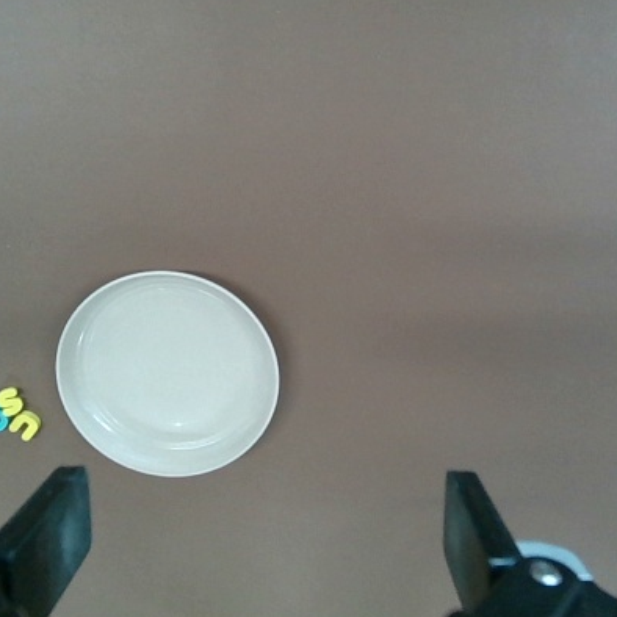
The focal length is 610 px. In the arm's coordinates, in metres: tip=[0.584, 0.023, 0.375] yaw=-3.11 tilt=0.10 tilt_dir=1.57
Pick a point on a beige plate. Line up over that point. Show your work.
Beige plate: pixel (168, 373)
Where the gripper would land: (296, 238)
Error right in the image ~ -0.121 m
Error up in the image ~ -0.125 m
Image right, in the arm's axes = (cos(yaw), sin(yaw)) = (cos(-3.11), sin(-3.11)) = (-1.000, -0.032)
Image up, in the arm's axes = (-sin(yaw), cos(yaw)) = (0.032, -1.000)
Move = error right * image right + error up * image up = -0.121 * (-1.000, -0.032) + (-0.125) * (0.032, -1.000) = (0.117, 0.129) m
New position = tip + move = (0.584, 0.023) + (0.117, 0.129) = (0.701, 0.152) m
Distance to move = sqrt(0.117**2 + 0.129**2) = 0.174 m
Already lined up (within 0.02 m)? 0.174 >= 0.02, so no
